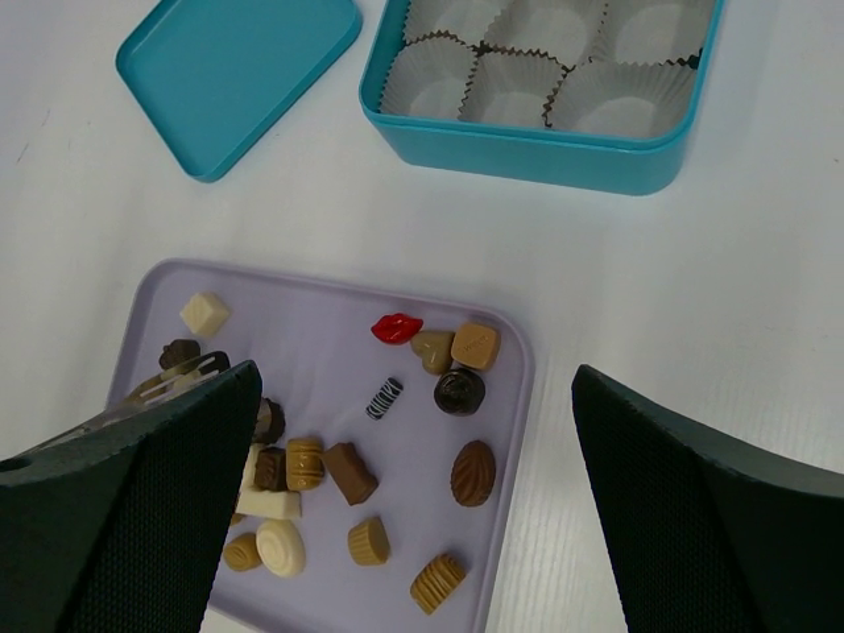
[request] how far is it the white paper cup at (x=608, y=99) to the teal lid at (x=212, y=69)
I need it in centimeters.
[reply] ~32.5 centimeters
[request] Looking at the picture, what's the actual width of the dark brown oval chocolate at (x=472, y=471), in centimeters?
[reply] ~2.4 centimeters
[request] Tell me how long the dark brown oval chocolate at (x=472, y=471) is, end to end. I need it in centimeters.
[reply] ~3.4 centimeters
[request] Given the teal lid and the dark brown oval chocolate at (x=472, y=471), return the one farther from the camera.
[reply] the teal lid
